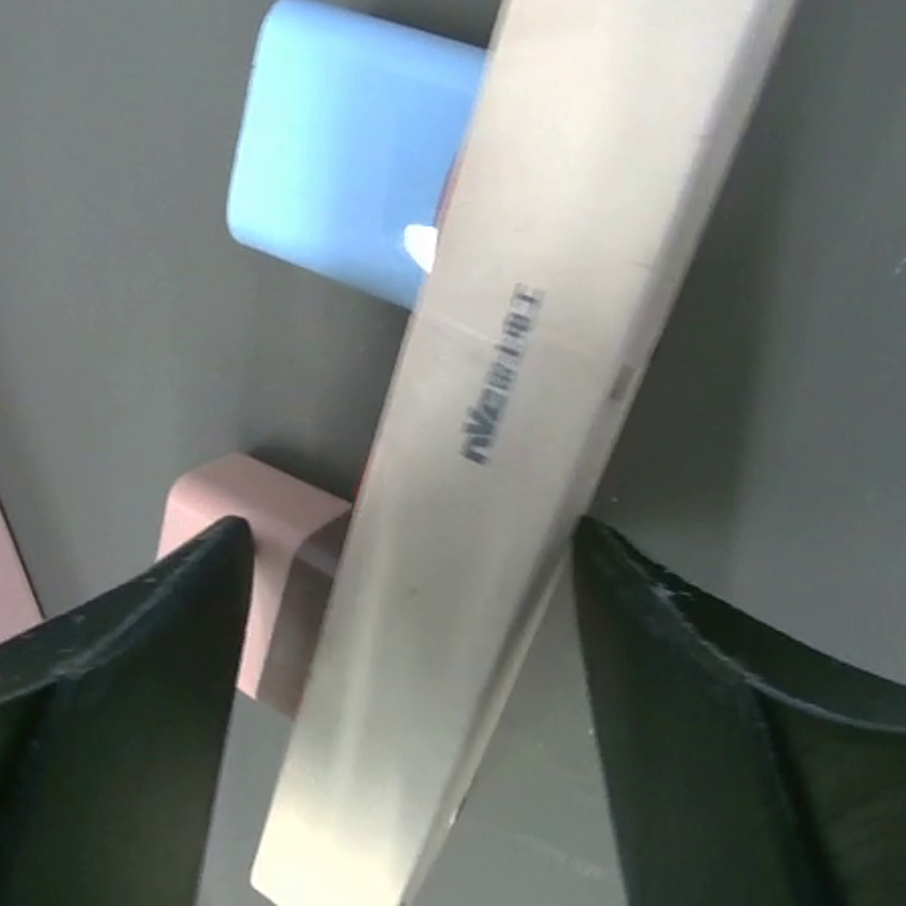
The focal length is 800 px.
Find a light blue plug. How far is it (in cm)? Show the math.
Pixel: (358, 108)
Edge pixels: (312, 270), (380, 21)
Span in pixels = sqrt((380 - 312)**2 + (270 - 21)**2) = 258 px
True span ~ 3.9 cm
Depth = focal length * true span / span in pixels = 800 * 3.9 / 258 = 12.1 cm
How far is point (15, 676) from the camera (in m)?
0.076
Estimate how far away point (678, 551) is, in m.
0.148
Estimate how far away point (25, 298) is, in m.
0.192
